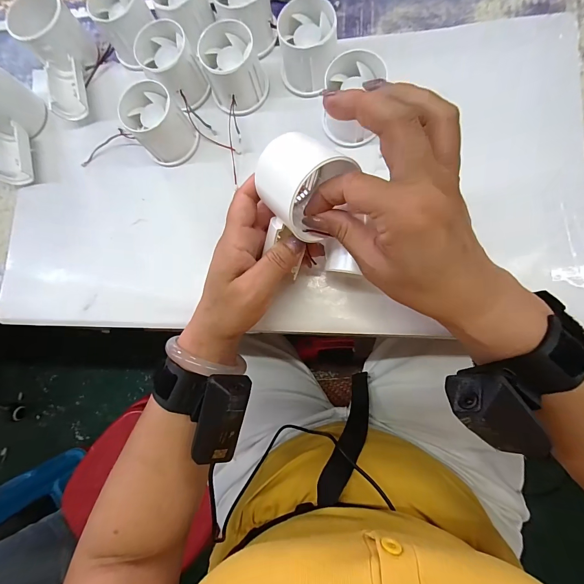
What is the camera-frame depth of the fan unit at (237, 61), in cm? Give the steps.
Opposite edges: (216, 21), (249, 113)
True span parallel to the image plane ~ 9.3 cm
Span in the image = sqrt((249 - 216)**2 + (113 - 21)**2) = 98 px
Focal length ~ 300 px
Depth = focal length * true span / span in the image = 300 * 9.3 / 98 = 28.5 cm
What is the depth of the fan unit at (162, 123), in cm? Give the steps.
Opposite edges: (130, 85), (185, 161)
True span parallel to the image plane ~ 9.1 cm
Span in the image = sqrt((185 - 130)**2 + (161 - 85)**2) = 94 px
Depth = focal length * true span / span in the image = 300 * 9.1 / 94 = 29.0 cm
